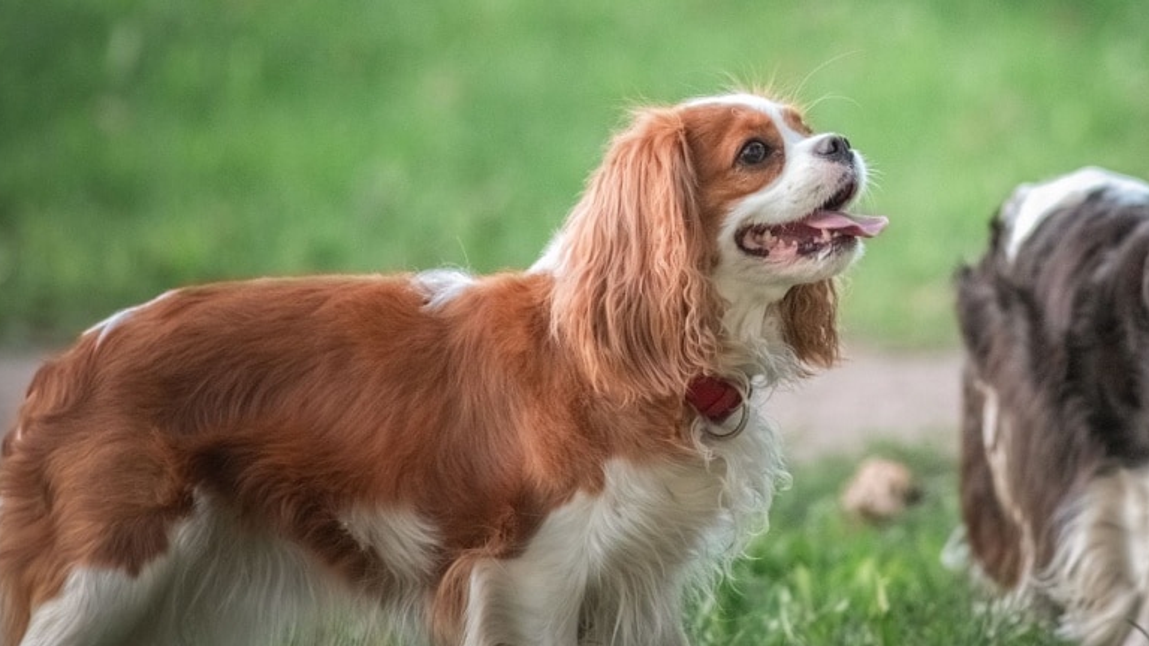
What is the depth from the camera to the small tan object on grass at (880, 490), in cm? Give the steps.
Opposite edges: (839, 495), (922, 495)
Actual span across the view ≈ 29.6 cm
Span in pixels = 922 − 839 = 83 px
Focal length ≈ 2140 px
Depth = focal length × actual span / span in pixels = 2140 × 29.6 / 83 = 763.2 cm
